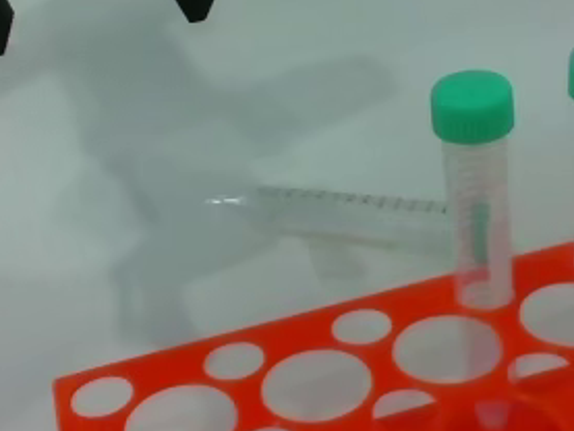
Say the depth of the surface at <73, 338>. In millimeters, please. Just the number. 467
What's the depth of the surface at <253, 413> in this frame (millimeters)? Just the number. 310
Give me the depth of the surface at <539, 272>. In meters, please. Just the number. 0.346
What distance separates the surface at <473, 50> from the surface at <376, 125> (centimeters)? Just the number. 8.5
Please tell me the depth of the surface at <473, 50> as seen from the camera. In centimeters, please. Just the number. 62.9
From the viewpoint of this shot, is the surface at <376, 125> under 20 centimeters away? No.
